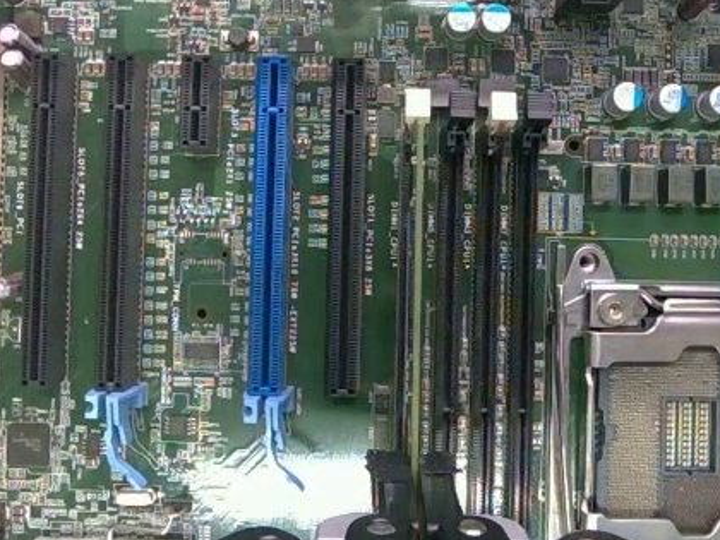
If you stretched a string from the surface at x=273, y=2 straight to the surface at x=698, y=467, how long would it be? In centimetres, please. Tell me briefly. The real-world distance between the surface at x=273, y=2 and the surface at x=698, y=467 is approximately 17.4 centimeters.
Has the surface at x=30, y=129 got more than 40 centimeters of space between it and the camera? No.
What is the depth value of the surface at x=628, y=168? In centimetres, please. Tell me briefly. The range from the camera to the surface at x=628, y=168 is 18.1 centimeters.
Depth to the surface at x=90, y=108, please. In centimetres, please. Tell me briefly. The surface at x=90, y=108 appears at a camera distance of 18.8 centimeters.
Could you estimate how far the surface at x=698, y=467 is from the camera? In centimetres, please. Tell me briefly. From where the picture was taken, the surface at x=698, y=467 is about 18.5 centimeters away.
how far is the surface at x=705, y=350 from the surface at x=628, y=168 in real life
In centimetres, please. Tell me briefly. The distance from the surface at x=628, y=168 to the surface at x=705, y=350 is 5.4 centimeters.
